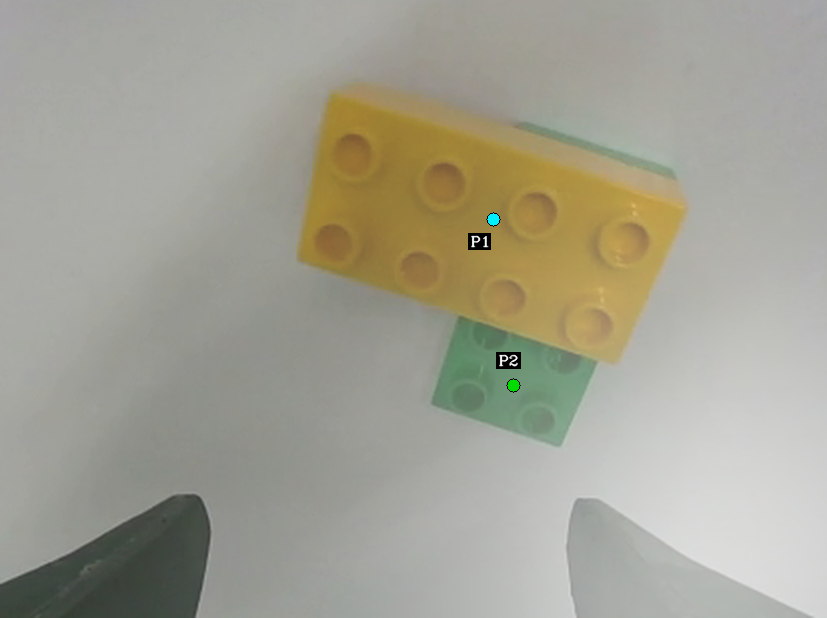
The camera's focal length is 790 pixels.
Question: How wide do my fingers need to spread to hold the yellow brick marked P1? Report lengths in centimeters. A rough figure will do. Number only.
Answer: 3

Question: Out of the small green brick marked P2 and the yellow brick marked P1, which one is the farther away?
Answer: small green brick

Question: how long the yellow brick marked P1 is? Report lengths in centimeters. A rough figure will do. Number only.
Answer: 6

